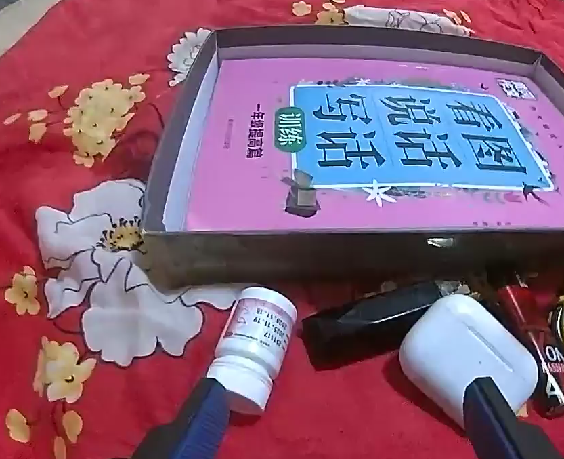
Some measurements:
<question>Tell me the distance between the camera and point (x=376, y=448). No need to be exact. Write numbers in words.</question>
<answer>One hundred forty-one millimetres</answer>
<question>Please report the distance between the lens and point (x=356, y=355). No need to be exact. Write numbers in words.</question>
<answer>One hundred seventy millimetres</answer>
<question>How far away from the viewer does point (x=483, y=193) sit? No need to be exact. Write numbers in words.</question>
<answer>Two hundred twenty-six millimetres</answer>
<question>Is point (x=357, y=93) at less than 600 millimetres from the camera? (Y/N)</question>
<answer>Y</answer>
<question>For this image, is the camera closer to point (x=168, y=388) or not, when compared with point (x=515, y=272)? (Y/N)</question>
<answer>Y</answer>
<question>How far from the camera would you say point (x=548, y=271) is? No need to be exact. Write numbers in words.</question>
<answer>One hundred ninety-two millimetres</answer>
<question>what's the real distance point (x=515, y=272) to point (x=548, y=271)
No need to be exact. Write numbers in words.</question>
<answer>Twenty-four millimetres</answer>
